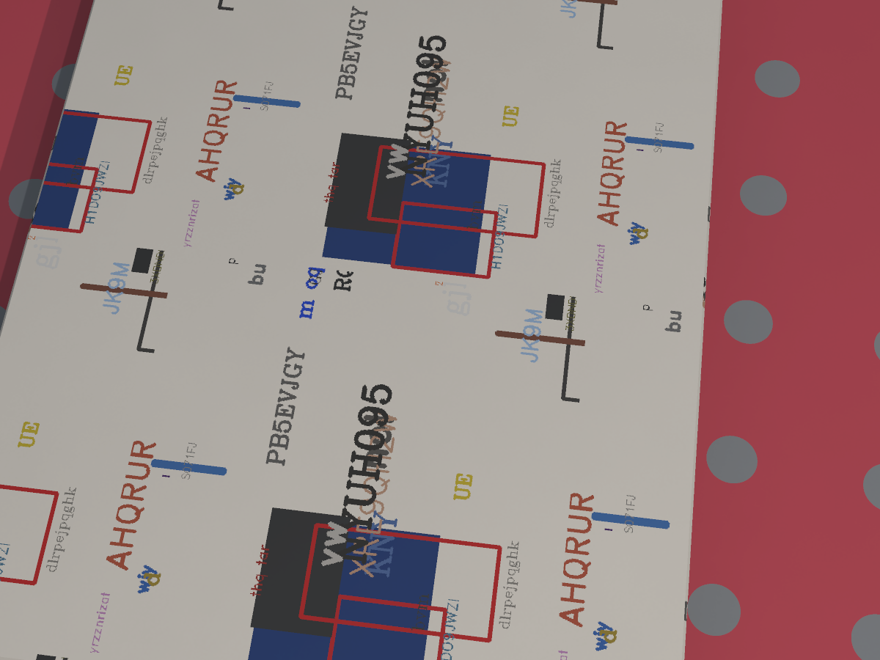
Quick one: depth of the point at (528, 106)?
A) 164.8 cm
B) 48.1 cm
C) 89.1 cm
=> B) 48.1 cm
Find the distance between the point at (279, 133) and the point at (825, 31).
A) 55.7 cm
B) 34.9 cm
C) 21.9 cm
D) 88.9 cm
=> C) 21.9 cm
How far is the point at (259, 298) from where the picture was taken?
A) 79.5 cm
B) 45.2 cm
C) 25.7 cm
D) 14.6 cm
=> B) 45.2 cm
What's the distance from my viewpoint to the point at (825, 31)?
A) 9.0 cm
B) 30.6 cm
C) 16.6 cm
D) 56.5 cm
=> D) 56.5 cm
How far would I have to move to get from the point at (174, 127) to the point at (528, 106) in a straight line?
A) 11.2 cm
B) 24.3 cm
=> A) 11.2 cm
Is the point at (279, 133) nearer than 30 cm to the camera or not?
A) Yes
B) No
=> B) No
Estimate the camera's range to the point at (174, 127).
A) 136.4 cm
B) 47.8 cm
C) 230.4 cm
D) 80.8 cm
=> B) 47.8 cm
